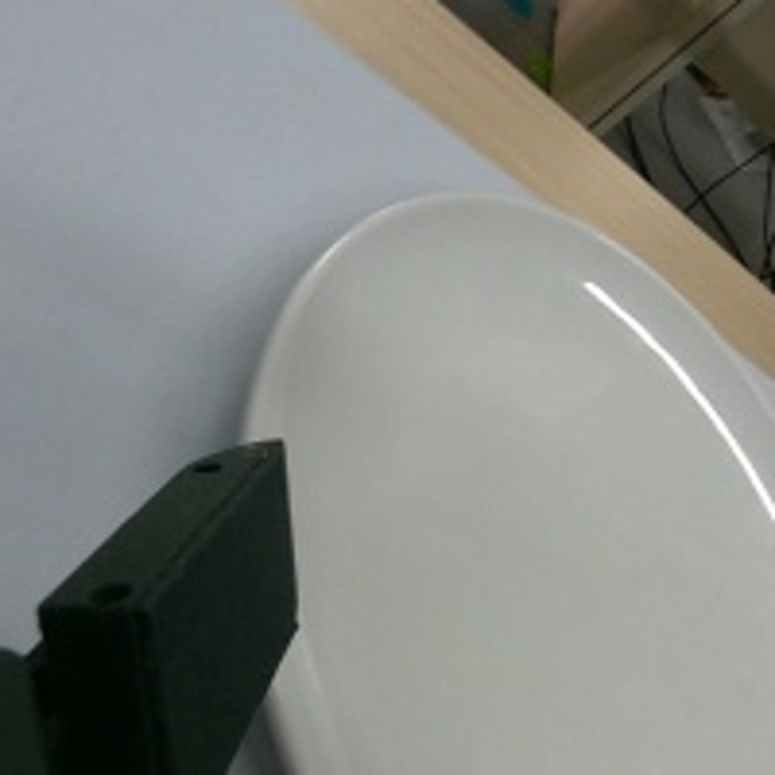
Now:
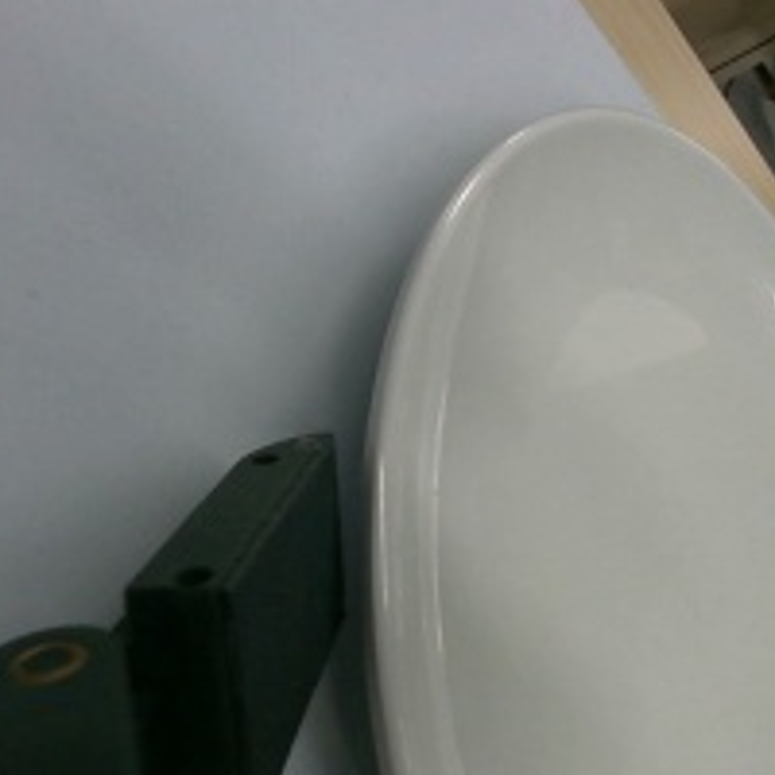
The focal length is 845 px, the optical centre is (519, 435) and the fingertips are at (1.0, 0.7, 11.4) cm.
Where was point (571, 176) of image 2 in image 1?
[422, 244]
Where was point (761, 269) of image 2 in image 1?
[639, 317]
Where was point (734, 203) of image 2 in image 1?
[601, 257]
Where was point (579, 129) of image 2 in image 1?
[428, 211]
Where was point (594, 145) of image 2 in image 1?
[440, 213]
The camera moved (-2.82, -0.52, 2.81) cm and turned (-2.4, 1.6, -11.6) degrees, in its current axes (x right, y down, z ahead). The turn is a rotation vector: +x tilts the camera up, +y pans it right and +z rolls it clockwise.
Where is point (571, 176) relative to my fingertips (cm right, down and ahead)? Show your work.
In image 1: (422, 244)
Lens distortion: small
Corrected for the turn = (422, 244) rotated by (2.4, -1.6, 11.6) degrees = (442, 188)
Shift in x = 442 - 571 = -129 px
Pixels from centre = 442 - 519 = -77 px
Depth = (focal length × move right - pixels from centre × move ahead) / shift = (845 × (-2.82) - (-77) × 2.81) / (-129) = (-2382.9 - (-216.37)) / (-129) = -2166.53 / (-129) = 16.8 cm
Right of the camera = (x - centre x) × depth / focal length = (571 - 519) × 16.8 / 845 = 1.0 cm
Down from the camera = (y - centre y) × depth / focal length = (176 - 435) × 16.8 / 845 = -5.1 cm
From the fingertips = (right, down, depth) - fingertips = (1.0, -5.1, 16.8) - (1.0, 0.7, 11.4) = (0.0, -5.8, 5.4) cm
Between the fingers? no
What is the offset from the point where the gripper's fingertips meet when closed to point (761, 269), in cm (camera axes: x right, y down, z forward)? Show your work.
In image 1: (639, 317)
Lens distortion: small
Corrected for the turn = (639, 317) rotated by (2.4, -1.6, 11.6) degrees = (641, 306)
Shift in x = 641 - 761 = -120 px
Pixels from centre = 641 - 519 = 122 px
Depth = (focal length × move right - pixels from centre × move ahead) / shift = (845 × (-2.82) - 122 × 2.81) / (-120) = (-2382.9 - 342.82) / (-120) = -2725.72 / (-120) = 22.7 cm
Right of the camera = (x - centre x) × depth / focal length = (761 - 519) × 22.7 / 845 = 6.5 cm
Down from the camera = (y - centre y) × depth / focal length = (269 - 435) × 22.7 / 845 = -4.5 cm
From the fingertips = (right, down, depth) - fingertips = (6.5, -4.5, 22.7) - (1.0, 0.7, 11.4) = (5.5, -5.2, 11.3) cm
Between the fingers? no
